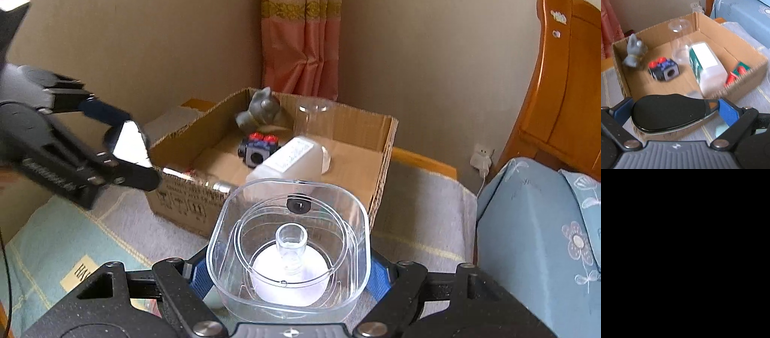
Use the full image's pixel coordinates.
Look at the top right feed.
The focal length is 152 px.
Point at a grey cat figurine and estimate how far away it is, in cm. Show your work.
Pixel: (635, 53)
Opposite edges: (632, 67), (638, 39)
Apparent span = √((638 - 632)² + (67 - 39)²) = 29 px
Actual span ≈ 6.2 cm
Depth = focal length × actual span / apparent span = 152 × 6.2 / 29 = 32.5 cm
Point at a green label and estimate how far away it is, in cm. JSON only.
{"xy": [695, 63], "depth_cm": 26.4}
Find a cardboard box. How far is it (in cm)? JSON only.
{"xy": [749, 75], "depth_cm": 22.4}
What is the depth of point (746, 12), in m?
0.755
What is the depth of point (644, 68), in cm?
34.8
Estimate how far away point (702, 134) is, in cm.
23.9
